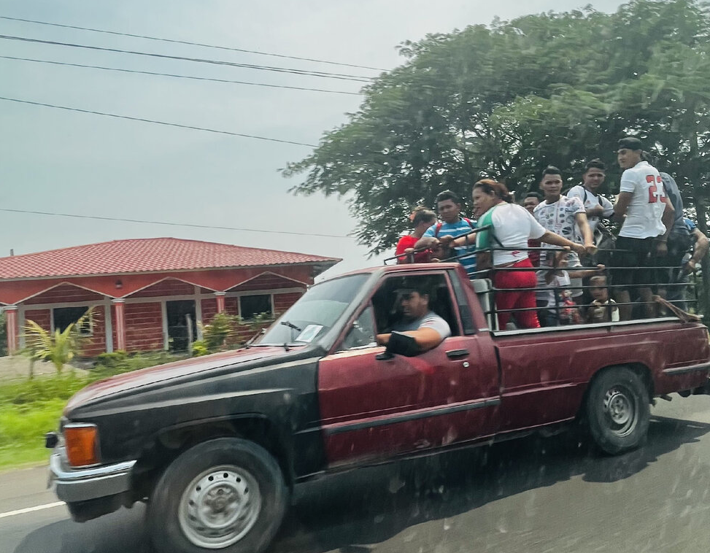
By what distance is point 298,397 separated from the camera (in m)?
3.92

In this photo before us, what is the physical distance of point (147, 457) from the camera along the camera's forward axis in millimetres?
3618

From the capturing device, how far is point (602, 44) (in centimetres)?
1742

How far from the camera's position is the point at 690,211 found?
18.6 m

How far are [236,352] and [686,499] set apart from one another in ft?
10.6

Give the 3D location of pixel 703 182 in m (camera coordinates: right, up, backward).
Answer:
(9.63, 2.59, -18.08)

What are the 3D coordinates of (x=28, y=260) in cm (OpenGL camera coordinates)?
(-1187, 57, -2303)

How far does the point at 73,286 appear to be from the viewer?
22.2m

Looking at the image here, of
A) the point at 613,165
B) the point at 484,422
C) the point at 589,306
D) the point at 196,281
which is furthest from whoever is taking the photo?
the point at 196,281

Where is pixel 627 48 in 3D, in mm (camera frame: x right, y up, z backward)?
(7105, 5954, -17087)

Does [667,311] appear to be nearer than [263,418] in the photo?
No

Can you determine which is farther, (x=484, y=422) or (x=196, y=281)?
(x=196, y=281)

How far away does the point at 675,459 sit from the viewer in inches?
204

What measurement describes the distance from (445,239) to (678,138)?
14.2 m

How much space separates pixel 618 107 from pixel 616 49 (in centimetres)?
227

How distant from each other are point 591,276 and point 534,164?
12074mm

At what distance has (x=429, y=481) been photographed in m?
4.96

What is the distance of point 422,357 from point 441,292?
632mm

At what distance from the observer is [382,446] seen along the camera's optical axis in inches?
164

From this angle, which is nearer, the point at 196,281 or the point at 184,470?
the point at 184,470

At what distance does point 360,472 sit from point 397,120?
13934mm

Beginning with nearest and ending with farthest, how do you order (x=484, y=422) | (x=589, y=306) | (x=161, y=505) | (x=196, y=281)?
(x=161, y=505)
(x=484, y=422)
(x=589, y=306)
(x=196, y=281)

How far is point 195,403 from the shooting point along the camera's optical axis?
12.0 feet
